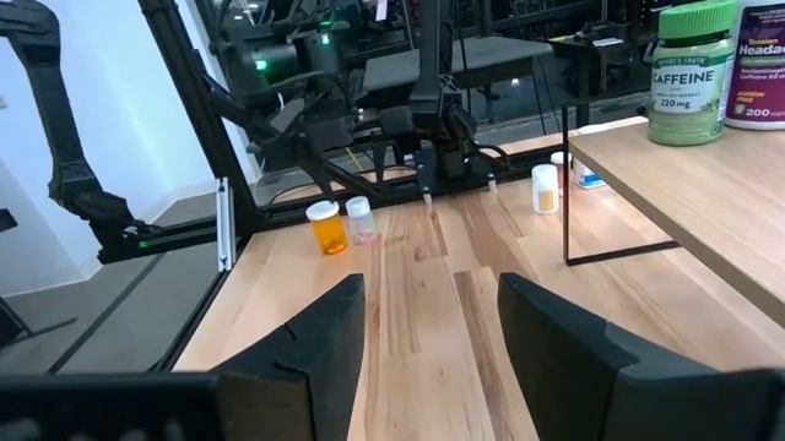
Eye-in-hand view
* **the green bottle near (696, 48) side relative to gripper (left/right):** right
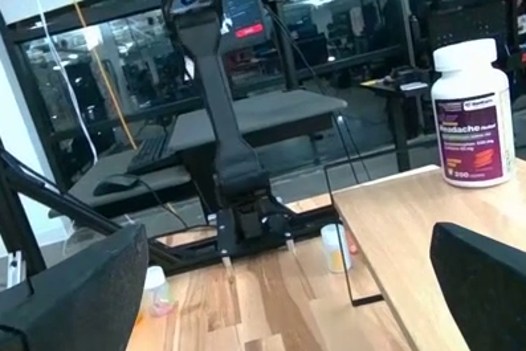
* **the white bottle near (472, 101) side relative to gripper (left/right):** right
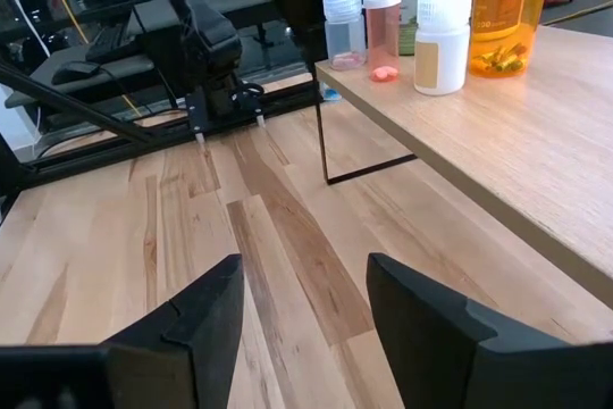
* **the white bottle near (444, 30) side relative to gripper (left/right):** right
